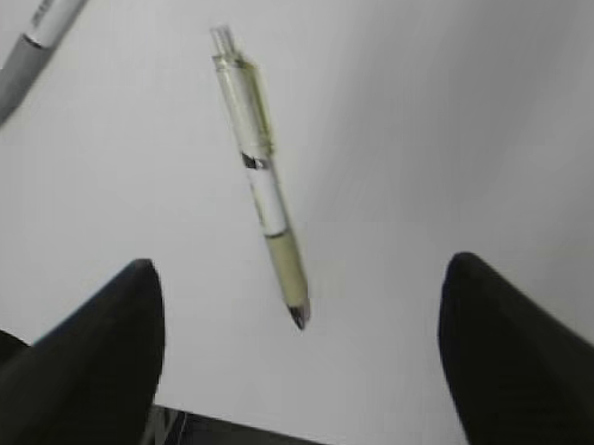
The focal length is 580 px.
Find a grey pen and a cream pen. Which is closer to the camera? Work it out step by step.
Grey pen: pixel (51, 18), depth ≈ 23.3 cm
Cream pen: pixel (260, 173), depth ≈ 25.8 cm
Compare the depths: 23.3 < 25.8
Closer: grey pen
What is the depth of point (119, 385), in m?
0.095
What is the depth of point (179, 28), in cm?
24.3
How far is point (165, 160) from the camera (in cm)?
26.4
